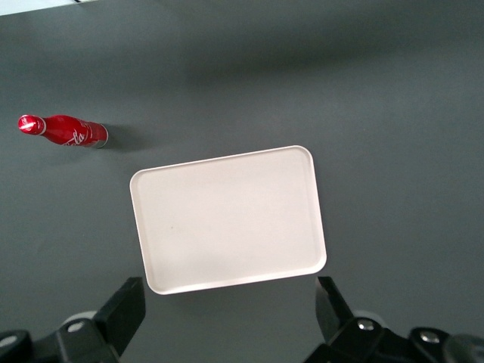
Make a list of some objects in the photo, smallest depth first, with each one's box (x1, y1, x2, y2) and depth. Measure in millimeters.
- red bottle: [18, 115, 108, 148]; 467 mm
- white rectangular tray: [130, 146, 326, 294]; 595 mm

